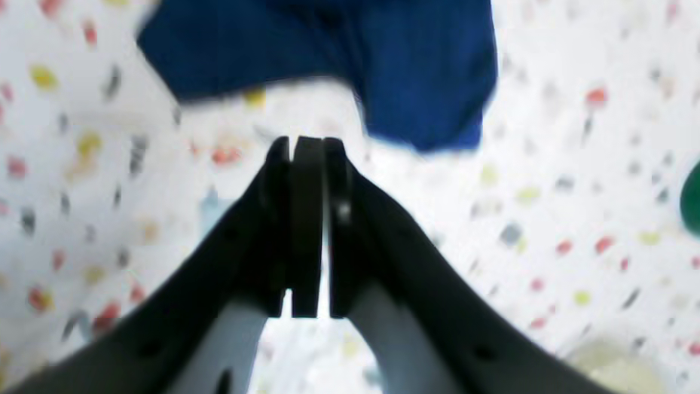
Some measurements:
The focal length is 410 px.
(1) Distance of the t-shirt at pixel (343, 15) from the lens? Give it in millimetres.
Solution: 193 millimetres.
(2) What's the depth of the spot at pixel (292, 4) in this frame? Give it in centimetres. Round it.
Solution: 19 centimetres.
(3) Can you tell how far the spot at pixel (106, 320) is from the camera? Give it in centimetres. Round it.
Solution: 21 centimetres.
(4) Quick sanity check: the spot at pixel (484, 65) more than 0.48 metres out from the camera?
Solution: No.
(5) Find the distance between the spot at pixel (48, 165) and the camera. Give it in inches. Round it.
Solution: 7 inches.
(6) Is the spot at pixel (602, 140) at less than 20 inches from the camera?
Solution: Yes.
